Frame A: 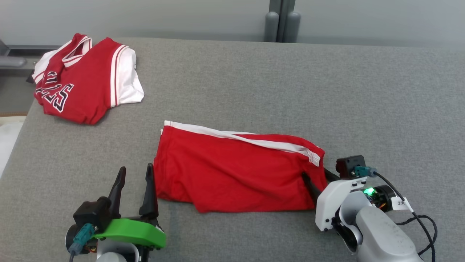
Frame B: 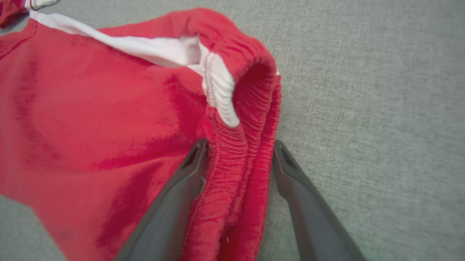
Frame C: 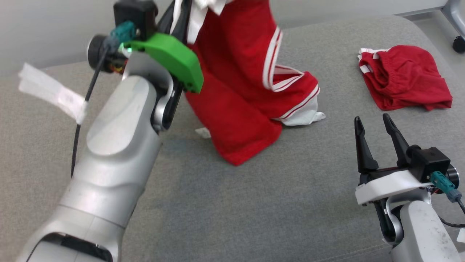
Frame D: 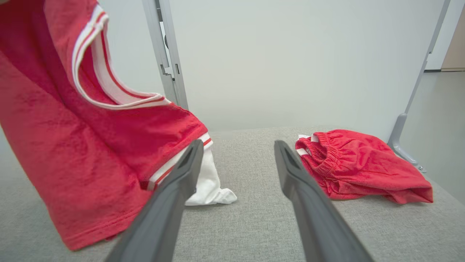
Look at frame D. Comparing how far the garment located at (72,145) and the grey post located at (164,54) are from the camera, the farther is the grey post.
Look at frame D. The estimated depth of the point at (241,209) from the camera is 23.8 cm.
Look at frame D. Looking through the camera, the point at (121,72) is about 64.7 cm away.
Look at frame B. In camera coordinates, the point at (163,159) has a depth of 10.6 cm.
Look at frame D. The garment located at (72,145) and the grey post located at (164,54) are 52.6 cm apart.
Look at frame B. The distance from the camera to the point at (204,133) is 10.2 cm.
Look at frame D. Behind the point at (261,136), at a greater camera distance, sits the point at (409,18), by 18.9 cm.
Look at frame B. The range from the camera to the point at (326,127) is 9.5 cm.
